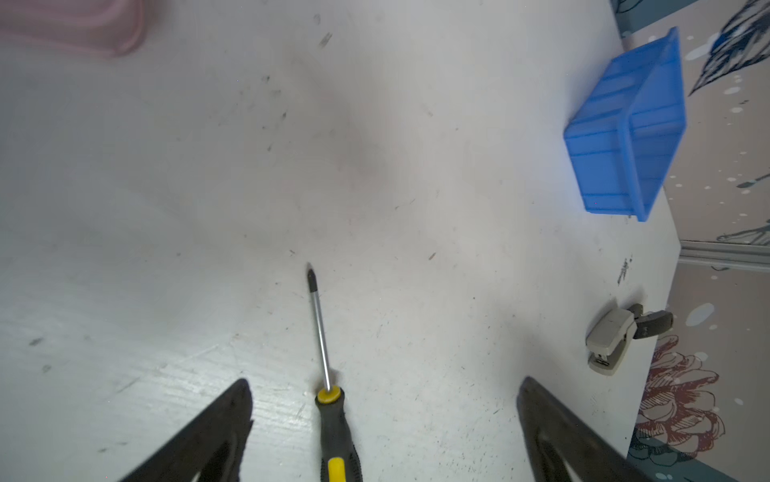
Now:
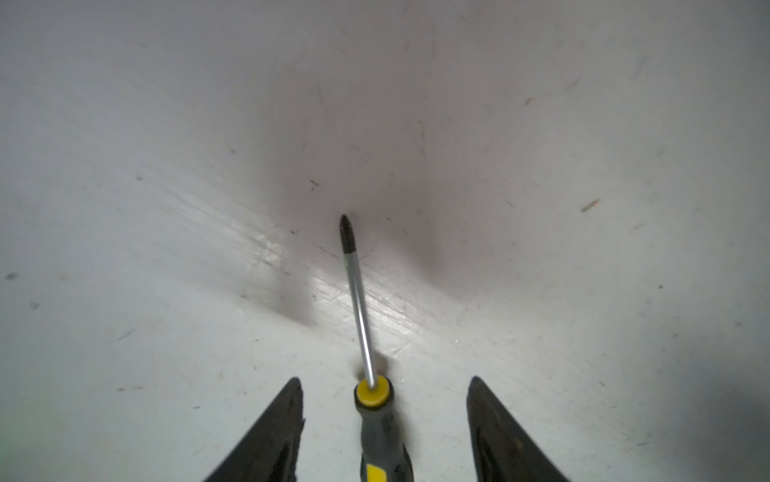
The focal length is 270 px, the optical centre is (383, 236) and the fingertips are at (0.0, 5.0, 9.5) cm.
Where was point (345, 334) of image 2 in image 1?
[308, 356]
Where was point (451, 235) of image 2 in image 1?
[368, 277]
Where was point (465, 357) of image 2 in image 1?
[384, 361]
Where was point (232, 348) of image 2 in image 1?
[221, 382]
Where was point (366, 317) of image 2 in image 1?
[322, 339]
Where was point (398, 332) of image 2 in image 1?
[341, 349]
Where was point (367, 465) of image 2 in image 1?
[328, 462]
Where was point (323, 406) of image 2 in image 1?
[287, 429]
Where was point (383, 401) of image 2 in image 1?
[337, 398]
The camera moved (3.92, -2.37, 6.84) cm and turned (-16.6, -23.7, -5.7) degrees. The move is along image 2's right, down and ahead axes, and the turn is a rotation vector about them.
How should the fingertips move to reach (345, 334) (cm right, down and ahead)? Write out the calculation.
In image 1: (308, 356)
Lens distortion: small
Without the rotation = (308, 356) rotated by (16.6, 23.7, 5.7) degrees = (417, 266)
Parallax in x = 417 − 345 = 72 px
Pixels from centre = 417 − 383 = 34 px
Depth = (focal length × move right − pixels from centre × move ahead) ÷ parallax = (270 × 3.92 − 34 × 6.84) ÷ 72 = (1058.4 − 232.56) ÷ 72 = 825.84 ÷ 72 = 11.5 cm
Right of the camera ≈ -1.6 cm
Down from the camera ≈ 3.9 cm
From the fingertips = (right, down, depth) − fingertips = (-1.6, 3.9, 11.5) − (0.0, 5.0, 9.5) = (-1.6, -1.1, 2.0) cm
If I closed now, would that point be between the fingertips? no
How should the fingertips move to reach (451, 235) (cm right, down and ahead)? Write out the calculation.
In image 1: (368, 277)
Lens distortion: small, but non-square pixels can throw off triangulation
Depth by eye ≈ 10.6 cm
Right of the camera = (x − centre x) × depth ÷ focal length = (451 − 383) × 10.6 ÷ 270 = 2.7 cm
Down from the camera = (y − centre y) × depth ÷ focal length = (235 − 236) × 10.6 ÷ 270 = 0.0 cm
From the fingertips = (right, down, depth) − fingertips = (2.7, 0.0, 10.6) − (0.0, 5.0, 9.5) = (2.7, -5.0, 1.1) cm
If I closed now, would that point be between the fingertips? no
